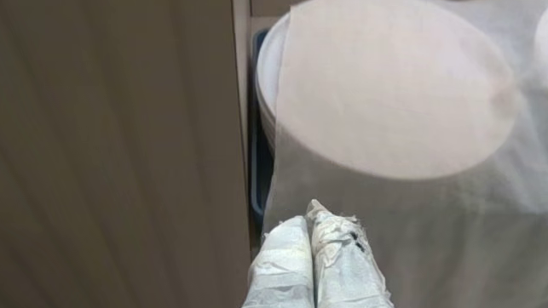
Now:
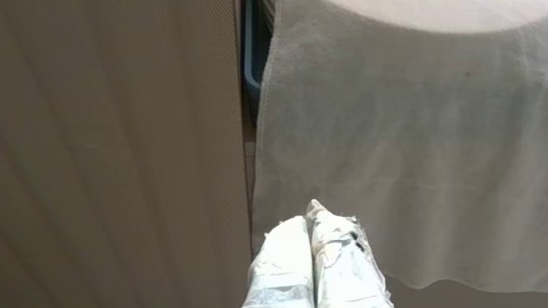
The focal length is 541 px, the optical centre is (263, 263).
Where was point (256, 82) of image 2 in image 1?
[261, 210]
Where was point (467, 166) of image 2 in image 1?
[426, 263]
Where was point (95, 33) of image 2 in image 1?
[145, 192]
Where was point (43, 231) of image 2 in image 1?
[89, 307]
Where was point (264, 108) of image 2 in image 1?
[267, 227]
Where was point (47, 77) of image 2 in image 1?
[107, 215]
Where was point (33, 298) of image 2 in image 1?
out of view
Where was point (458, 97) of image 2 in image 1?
[415, 221]
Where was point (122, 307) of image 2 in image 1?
out of view
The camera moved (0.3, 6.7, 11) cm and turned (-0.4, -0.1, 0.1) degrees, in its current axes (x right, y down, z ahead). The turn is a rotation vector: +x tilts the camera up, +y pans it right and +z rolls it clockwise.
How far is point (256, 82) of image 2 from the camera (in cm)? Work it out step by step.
In image 1: (261, 210)
Lens distortion: small
With the camera's turn undone = (261, 210) rotated by (0.4, 0.1, -0.1) degrees = (262, 206)
Shift in y = 206 − 82 = 124 px
Pixels from centre = 206 − 263 = -57 px
Depth = (focal length × move down − pixels from centre × move ahead) / shift = (541 × 6.7 − (-57) × 11) / 124 = (3624.7 − (-627)) / 124 = 4251.7 / 124 = 34.3 cm
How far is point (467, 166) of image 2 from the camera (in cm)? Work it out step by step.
In image 1: (426, 263)
Lens distortion: small
With the camera's turn undone = (426, 263) rotated by (0.4, 0.1, -0.1) degrees = (427, 259)
Shift in y = 259 − 166 = 93 px
Pixels from centre = 259 − 263 = -4 px
Depth = (focal length × move down − pixels from centre × move ahead) / shift = (541 × 6.7 − (-4) × 11) / 93 = (3624.7 − (-44)) / 93 = 3668.7 / 93 = 39.4 cm
